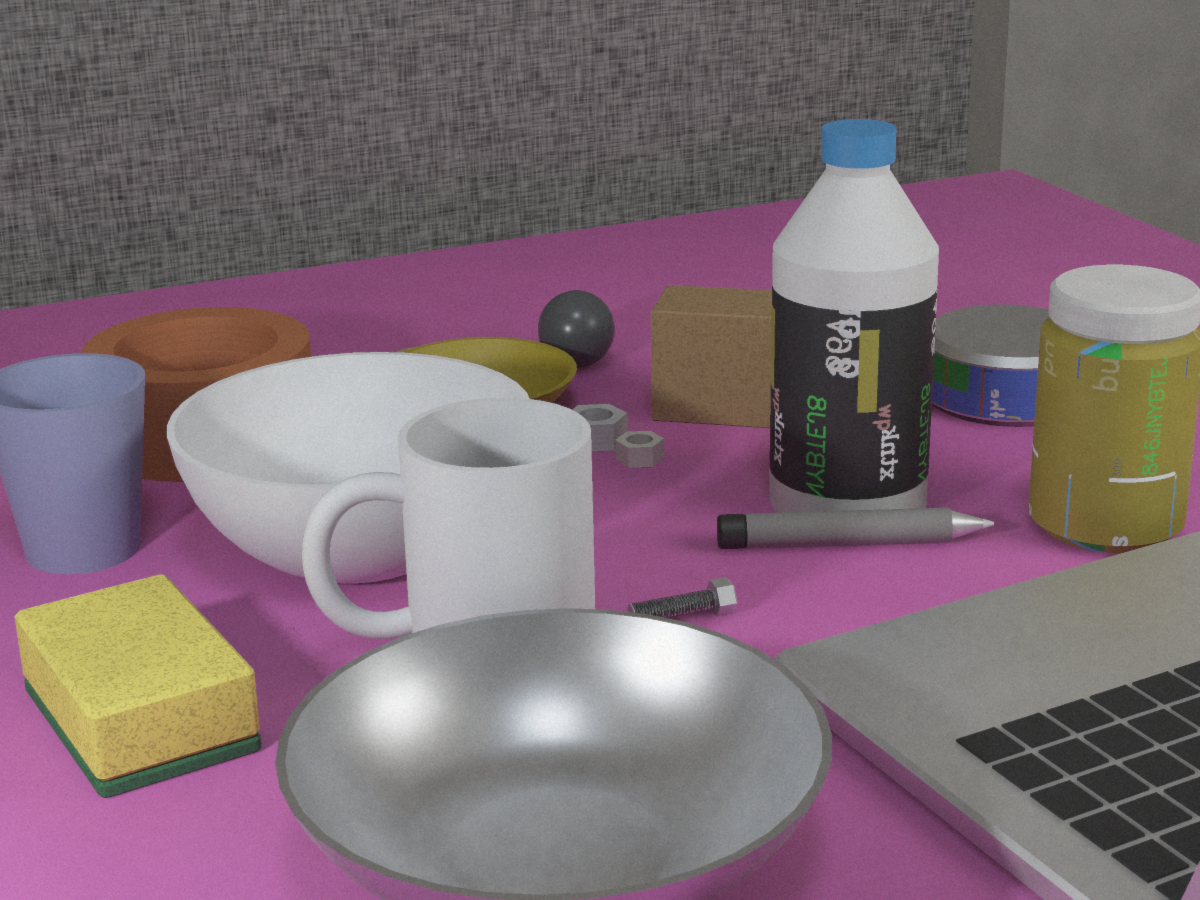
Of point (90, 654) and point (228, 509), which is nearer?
point (90, 654)

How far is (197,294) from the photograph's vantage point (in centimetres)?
115.5

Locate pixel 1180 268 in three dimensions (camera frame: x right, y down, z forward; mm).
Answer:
(339, -106, 1163)

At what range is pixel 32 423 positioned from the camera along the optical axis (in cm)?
78.3

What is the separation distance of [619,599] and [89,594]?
0.203 meters

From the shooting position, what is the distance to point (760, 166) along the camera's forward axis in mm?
1384

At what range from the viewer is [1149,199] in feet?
7.272

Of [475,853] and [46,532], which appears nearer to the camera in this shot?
[475,853]

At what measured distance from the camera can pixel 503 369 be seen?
100.6 centimetres

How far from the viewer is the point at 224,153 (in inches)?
48.54

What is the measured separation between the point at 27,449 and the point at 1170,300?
455 mm

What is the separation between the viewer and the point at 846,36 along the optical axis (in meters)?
1.374

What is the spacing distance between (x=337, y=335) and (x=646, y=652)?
0.456m

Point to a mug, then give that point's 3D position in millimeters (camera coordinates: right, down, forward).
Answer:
[473, 517], at (-43, 23, 681)

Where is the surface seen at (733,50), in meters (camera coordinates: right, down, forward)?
(0.090, -0.269, 1.344)

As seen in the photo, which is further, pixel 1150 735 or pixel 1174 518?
pixel 1174 518

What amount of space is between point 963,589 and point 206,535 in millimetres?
319

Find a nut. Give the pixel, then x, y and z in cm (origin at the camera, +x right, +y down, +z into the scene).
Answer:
(639, 449), at (1.8, 0.0, 90.5)

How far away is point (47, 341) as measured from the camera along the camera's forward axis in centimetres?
108.5
